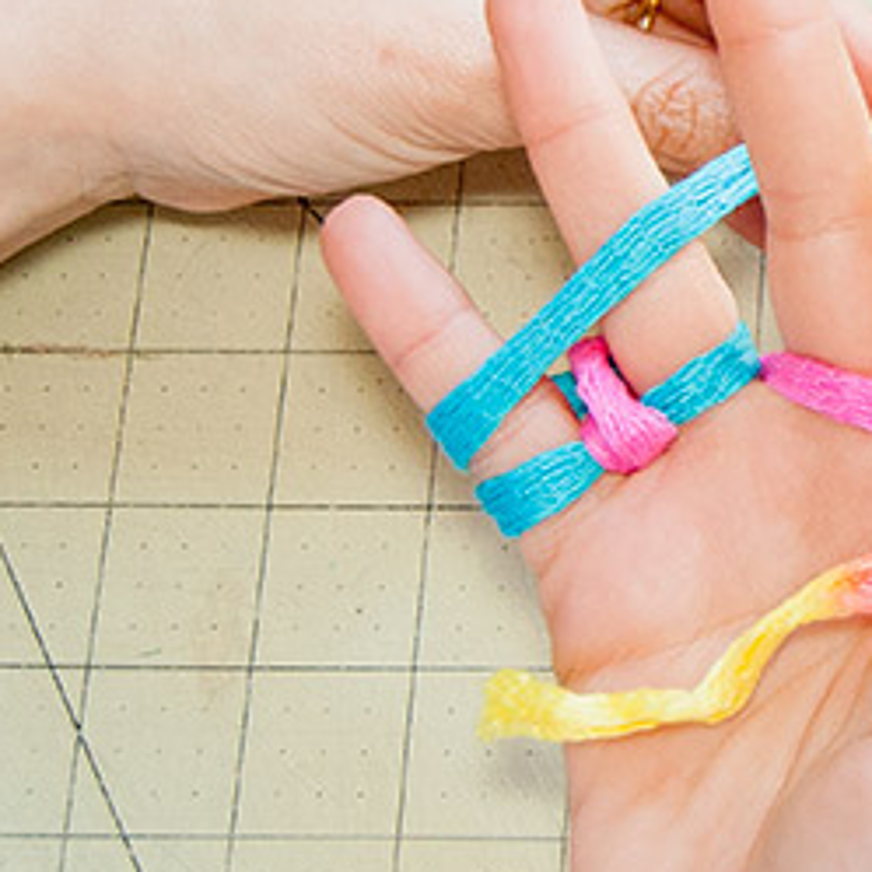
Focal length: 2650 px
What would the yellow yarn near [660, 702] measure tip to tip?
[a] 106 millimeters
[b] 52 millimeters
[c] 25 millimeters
b
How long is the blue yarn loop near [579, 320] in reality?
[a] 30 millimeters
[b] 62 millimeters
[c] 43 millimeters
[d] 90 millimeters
b
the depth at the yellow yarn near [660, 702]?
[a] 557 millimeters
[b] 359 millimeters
b
